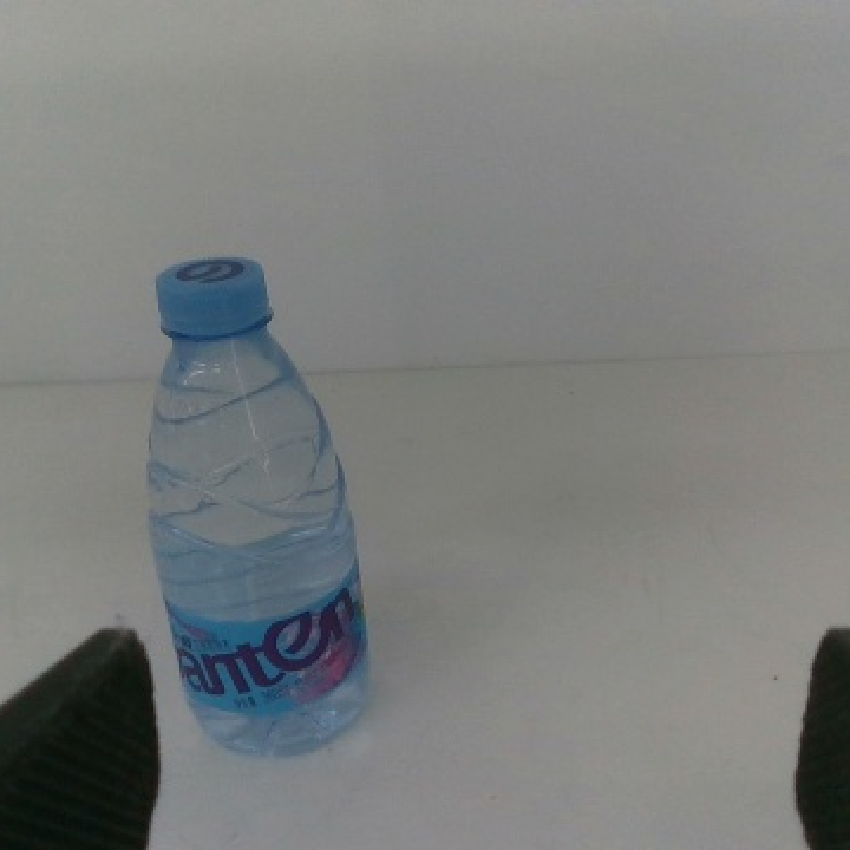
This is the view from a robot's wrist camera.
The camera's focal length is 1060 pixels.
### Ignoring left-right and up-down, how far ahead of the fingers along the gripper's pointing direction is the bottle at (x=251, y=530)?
Approximately 19.3 cm.

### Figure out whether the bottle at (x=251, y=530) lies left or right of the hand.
Left.

